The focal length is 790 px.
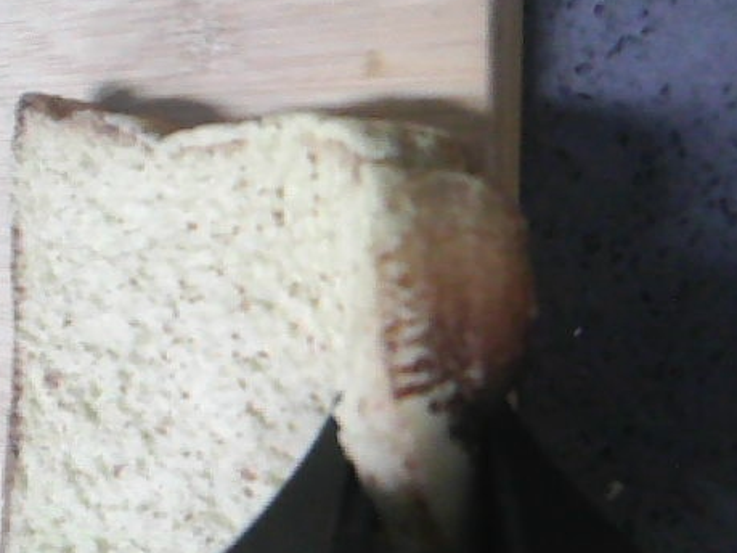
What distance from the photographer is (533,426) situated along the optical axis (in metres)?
0.151

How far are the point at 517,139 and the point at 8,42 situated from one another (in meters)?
0.126

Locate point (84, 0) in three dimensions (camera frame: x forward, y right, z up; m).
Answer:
(0.177, -0.063, 0.061)

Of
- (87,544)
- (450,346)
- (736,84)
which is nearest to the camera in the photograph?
(450,346)

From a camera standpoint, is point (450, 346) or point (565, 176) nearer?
point (450, 346)

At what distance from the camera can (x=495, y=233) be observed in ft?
0.299

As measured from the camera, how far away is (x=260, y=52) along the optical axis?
155 millimetres

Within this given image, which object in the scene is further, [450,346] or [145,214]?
[145,214]

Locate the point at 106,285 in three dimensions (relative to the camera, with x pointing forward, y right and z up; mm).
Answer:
(148, -48, -1)

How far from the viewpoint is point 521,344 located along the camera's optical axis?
90 mm

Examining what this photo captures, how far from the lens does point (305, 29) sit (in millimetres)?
150

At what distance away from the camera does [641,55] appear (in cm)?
13.6

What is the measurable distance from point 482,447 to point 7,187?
0.491 feet

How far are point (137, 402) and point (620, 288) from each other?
8.9 centimetres

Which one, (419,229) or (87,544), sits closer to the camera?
(419,229)

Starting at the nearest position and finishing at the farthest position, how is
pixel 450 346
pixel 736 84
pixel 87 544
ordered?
pixel 450 346, pixel 736 84, pixel 87 544

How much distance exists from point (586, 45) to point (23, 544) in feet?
0.478

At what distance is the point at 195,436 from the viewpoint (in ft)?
0.448

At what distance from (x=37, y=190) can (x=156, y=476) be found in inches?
2.35

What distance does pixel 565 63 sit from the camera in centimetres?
14.2

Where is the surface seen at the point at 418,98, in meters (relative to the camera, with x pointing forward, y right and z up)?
(0.139, 0.009, 0.032)

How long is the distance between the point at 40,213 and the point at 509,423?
10.4cm

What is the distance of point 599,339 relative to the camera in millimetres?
144
